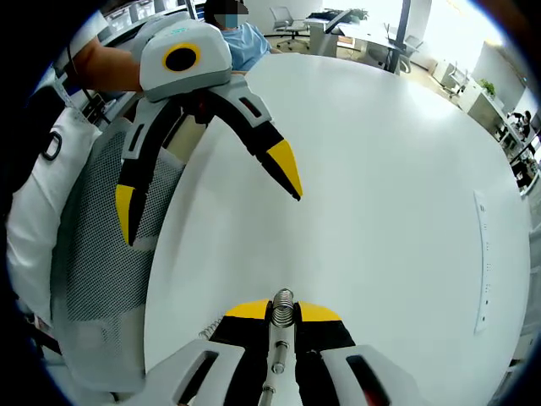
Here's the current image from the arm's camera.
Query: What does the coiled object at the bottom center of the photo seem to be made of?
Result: Shiny metal
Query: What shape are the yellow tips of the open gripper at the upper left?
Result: They are pointed and taper like narrow triangles.
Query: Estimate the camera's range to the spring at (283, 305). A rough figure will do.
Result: About 103 mm.
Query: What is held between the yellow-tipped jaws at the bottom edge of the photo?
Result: A metal spring
